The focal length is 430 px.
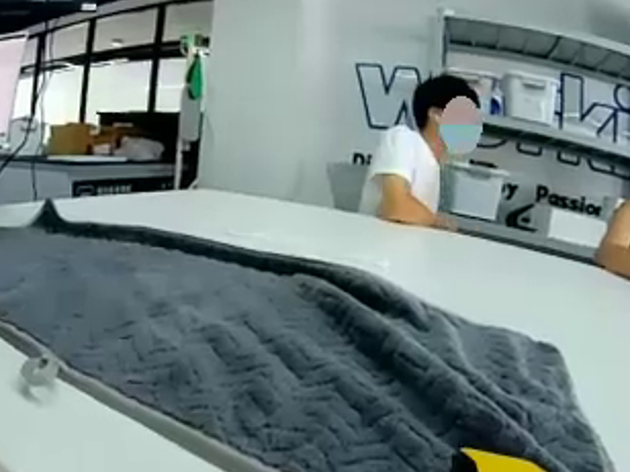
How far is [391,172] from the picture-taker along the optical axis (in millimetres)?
1272

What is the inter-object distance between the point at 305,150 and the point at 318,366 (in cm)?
274.9

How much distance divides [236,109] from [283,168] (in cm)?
55.9

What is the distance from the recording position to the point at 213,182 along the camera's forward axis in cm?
307.1

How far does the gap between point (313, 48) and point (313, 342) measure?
2935 mm

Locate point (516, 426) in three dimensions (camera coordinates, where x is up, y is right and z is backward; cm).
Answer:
(-10.0, 11.6, -20.3)

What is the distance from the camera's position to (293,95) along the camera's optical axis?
9.414 ft

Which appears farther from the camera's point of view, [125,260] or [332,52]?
[332,52]

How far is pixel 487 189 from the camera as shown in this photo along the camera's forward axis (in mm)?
2133

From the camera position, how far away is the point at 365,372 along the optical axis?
0.292m

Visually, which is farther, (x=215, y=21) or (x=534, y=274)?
(x=215, y=21)

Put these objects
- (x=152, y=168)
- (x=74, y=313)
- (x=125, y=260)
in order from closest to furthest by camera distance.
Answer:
(x=74, y=313)
(x=125, y=260)
(x=152, y=168)

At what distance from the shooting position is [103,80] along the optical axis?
401.8 centimetres

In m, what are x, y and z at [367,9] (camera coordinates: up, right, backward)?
(1.629, 0.454, -2.821)

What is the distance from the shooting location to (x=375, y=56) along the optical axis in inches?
112.98

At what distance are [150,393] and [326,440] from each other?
103mm

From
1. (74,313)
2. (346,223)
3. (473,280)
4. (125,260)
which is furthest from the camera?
(346,223)

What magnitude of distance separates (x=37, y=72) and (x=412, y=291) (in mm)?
5522

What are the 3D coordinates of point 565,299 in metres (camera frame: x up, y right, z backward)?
(-0.097, 0.421, -0.622)

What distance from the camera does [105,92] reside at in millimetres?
4019

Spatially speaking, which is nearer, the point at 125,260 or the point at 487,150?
the point at 125,260

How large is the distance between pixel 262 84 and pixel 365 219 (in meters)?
2.065

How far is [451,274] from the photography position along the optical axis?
26.49 inches
